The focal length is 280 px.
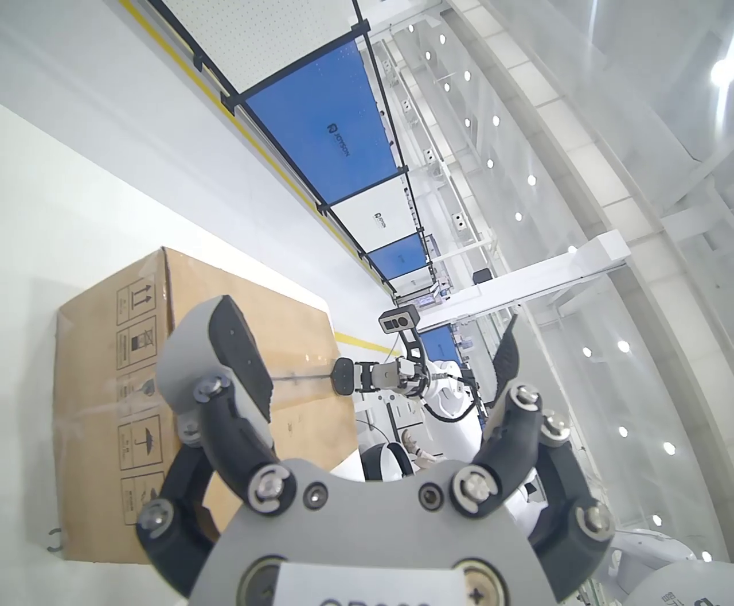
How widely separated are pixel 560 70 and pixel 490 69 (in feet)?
4.545

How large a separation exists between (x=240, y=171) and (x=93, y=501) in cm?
215.8

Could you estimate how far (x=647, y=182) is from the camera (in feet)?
11.970

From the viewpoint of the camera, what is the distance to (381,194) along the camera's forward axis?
3.270 meters

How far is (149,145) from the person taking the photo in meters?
1.236

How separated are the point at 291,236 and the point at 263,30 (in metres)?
1.393

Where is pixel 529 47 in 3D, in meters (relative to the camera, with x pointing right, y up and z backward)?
(2.756, 4.519, -4.457)

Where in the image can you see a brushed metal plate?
[367, 516]

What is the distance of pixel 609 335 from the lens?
471.8 cm

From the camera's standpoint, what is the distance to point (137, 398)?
0.199 metres

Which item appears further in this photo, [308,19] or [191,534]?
[308,19]

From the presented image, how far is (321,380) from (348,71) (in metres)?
2.494

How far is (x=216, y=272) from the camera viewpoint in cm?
27.7

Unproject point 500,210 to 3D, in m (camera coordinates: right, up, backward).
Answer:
(2.968, 2.141, -6.293)

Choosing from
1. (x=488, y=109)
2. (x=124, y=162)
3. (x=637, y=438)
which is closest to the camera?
(x=124, y=162)

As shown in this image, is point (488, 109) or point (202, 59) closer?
point (202, 59)

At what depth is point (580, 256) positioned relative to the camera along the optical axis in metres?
4.555

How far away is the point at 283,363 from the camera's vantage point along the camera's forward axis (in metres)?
0.329
